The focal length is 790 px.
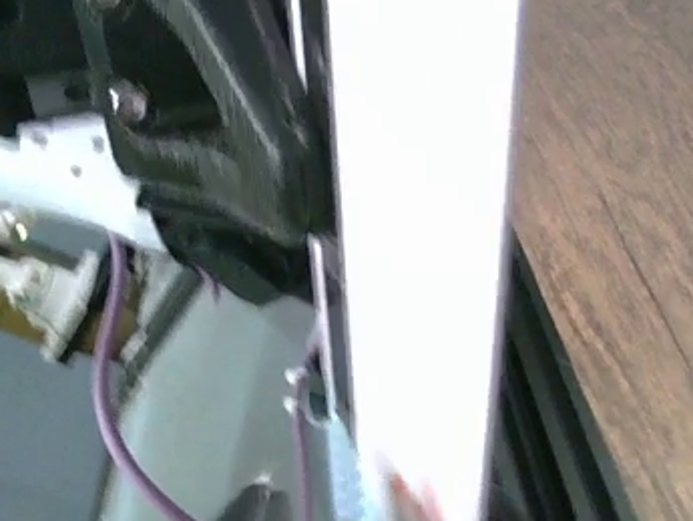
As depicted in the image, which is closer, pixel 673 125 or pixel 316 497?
pixel 673 125

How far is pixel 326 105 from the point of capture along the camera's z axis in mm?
91

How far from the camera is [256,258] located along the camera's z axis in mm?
398

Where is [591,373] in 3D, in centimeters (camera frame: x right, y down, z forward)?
(9.7, 4.4, 30.9)

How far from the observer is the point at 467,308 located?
57mm

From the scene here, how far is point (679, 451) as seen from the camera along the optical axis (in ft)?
0.85

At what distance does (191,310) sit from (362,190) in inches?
31.49

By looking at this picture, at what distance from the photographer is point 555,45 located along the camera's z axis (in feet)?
1.41

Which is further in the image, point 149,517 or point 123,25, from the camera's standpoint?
point 149,517

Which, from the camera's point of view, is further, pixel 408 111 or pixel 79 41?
pixel 79 41

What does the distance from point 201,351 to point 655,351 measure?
0.54 meters

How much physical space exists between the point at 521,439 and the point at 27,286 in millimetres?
1200

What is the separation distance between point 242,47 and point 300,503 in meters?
0.40

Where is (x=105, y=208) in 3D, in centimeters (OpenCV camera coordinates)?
(-12.2, -2.7, 39.8)

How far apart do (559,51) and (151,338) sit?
2.214 feet

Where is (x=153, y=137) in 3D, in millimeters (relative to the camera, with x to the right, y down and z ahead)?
(-34, -22, 138)

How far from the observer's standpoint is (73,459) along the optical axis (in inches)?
139.84

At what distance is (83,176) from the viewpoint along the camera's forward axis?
0.39 meters

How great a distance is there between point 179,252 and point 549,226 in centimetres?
18.7

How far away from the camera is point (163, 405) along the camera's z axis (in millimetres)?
804

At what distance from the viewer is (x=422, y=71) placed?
2.17 inches

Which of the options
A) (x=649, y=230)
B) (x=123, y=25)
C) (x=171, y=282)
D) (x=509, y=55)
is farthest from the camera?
(x=171, y=282)

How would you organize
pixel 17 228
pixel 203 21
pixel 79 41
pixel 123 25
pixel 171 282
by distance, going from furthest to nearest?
1. pixel 17 228
2. pixel 171 282
3. pixel 79 41
4. pixel 123 25
5. pixel 203 21
